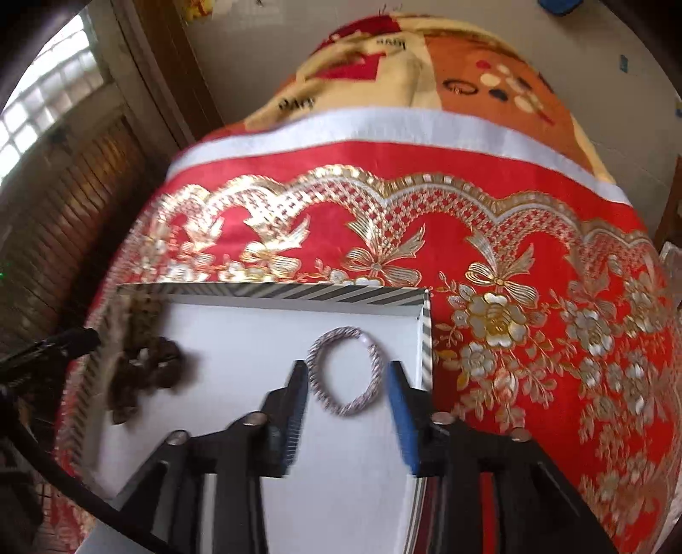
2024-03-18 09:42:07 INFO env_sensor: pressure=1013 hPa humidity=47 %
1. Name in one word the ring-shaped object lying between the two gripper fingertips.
Bracelet
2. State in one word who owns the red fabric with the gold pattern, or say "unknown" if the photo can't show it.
Unknown
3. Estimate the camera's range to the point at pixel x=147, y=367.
18.4 cm
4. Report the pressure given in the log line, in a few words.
1013 hPa
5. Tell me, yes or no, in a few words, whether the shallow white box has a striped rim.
Yes, it's striped.
